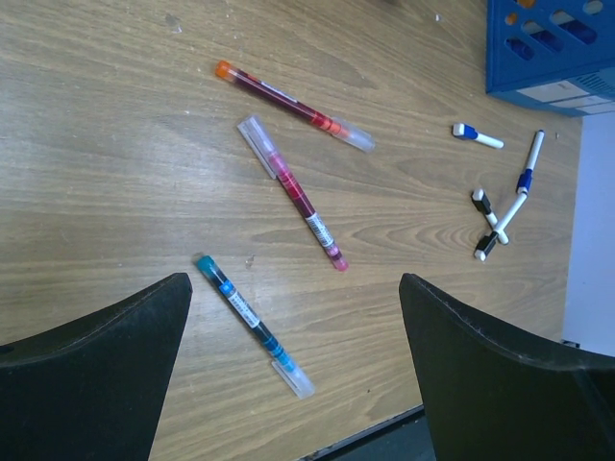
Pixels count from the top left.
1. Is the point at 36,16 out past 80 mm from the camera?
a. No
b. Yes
b.
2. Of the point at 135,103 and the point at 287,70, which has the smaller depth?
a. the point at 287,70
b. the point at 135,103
b.
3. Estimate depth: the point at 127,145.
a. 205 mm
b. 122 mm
a.
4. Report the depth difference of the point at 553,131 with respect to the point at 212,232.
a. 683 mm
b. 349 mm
b.
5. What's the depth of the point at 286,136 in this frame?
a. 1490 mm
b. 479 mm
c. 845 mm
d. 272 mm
d.
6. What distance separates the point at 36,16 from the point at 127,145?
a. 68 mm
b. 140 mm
a.
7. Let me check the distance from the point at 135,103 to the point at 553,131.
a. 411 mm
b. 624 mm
b.
